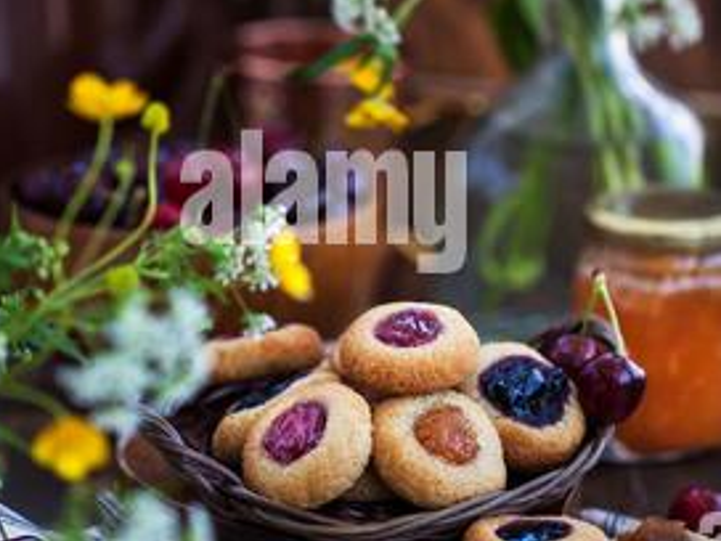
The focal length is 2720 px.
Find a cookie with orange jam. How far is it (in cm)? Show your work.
Location: (438, 449)
Edge pixels: (375, 425), (504, 473)
Size in the image = sqrt((504 - 375)**2 + (473 - 425)**2) = 138 px
True size ~ 5.1 cm
Distance = focal length * true size / size in the image = 2720 * 5.1 / 138 = 100.5 cm
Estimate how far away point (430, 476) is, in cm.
100.5
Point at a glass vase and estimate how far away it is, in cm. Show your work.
Location: (563, 163)
Edge pixels: (483, 332), (626, 33)
Size in the image = sqrt((626 - 483)**2 + (332 - 33)**2) = 331 px
True size ~ 16.9 cm
Distance = focal length * true size / size in the image = 2720 * 16.9 / 331 = 138.9 cm
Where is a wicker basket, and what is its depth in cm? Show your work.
Location: (343, 518)
Edge pixels: (141, 433), (560, 507)
Size in the image = sqrt((560 - 141)**2 + (507 - 433)**2) = 425 px
True size ~ 16.0 cm
Distance = focal length * true size / size in the image = 2720 * 16.0 / 425 = 102.4 cm
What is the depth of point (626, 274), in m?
1.193
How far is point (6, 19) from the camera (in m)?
1.540
